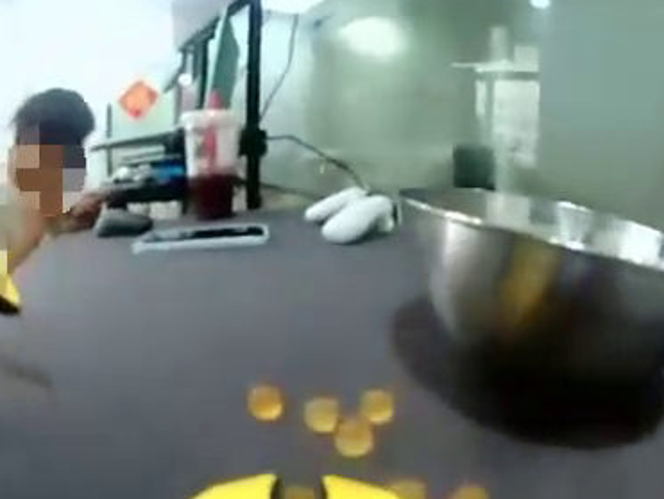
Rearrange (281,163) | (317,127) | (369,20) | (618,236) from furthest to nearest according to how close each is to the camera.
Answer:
1. (281,163)
2. (317,127)
3. (369,20)
4. (618,236)

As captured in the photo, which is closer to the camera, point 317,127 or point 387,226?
point 387,226

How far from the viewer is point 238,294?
291 mm

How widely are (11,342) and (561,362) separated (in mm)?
326

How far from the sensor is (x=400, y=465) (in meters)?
0.125

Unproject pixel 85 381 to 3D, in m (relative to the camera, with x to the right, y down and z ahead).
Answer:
(-0.132, 0.067, 0.162)

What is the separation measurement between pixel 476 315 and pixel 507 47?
0.587 m

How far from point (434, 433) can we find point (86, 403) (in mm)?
165

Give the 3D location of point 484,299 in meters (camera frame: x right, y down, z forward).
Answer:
(0.060, 0.018, 0.140)

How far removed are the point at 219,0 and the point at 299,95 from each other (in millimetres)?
512

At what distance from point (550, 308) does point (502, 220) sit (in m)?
0.151

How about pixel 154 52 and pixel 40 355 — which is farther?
pixel 154 52

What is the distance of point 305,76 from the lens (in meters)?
1.111

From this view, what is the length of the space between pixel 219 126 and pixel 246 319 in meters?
0.419

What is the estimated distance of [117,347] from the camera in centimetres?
19.8

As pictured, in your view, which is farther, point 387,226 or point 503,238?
point 387,226

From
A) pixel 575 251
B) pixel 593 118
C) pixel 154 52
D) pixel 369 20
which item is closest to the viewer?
pixel 575 251

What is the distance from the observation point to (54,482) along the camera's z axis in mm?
94

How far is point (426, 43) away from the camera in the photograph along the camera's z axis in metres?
0.682

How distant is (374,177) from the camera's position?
929mm

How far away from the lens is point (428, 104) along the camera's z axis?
0.724m

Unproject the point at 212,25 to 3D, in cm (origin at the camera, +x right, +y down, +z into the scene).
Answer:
(-25.7, -52.9, 73.1)

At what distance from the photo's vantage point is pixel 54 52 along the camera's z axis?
2265 millimetres
